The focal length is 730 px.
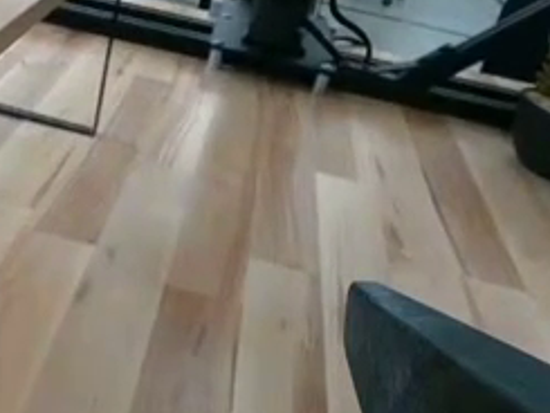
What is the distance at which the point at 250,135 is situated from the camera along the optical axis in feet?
2.041

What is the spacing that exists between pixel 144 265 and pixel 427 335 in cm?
34.3

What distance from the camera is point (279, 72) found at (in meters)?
0.770

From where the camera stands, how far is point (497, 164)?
2.310ft

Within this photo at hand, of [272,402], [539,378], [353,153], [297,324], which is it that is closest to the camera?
[539,378]

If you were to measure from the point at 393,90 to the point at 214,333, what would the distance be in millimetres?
460

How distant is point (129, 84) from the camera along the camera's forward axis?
65.7cm

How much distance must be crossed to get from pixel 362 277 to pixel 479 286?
0.080 metres

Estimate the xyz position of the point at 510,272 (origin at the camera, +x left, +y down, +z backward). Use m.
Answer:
(-0.152, 0.044, -0.531)

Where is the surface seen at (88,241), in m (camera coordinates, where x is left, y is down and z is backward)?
(0.112, 0.021, -0.428)

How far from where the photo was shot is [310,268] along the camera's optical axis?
46.8cm

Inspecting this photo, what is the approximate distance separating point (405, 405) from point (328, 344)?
12.48 inches

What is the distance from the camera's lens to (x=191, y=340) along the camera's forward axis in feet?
1.244

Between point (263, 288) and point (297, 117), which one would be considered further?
point (297, 117)

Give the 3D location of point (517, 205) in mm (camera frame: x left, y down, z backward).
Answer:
(-186, -1, -634)

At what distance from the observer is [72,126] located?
54.6 centimetres

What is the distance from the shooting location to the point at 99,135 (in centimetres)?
55.0

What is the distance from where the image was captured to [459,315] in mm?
469

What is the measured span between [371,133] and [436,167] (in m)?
0.067

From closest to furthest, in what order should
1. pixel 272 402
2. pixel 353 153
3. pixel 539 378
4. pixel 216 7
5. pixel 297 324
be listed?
1. pixel 539 378
2. pixel 272 402
3. pixel 297 324
4. pixel 353 153
5. pixel 216 7

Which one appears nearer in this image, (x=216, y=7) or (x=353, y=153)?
(x=353, y=153)

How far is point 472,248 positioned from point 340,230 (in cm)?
9.6

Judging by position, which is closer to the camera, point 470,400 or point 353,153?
point 470,400
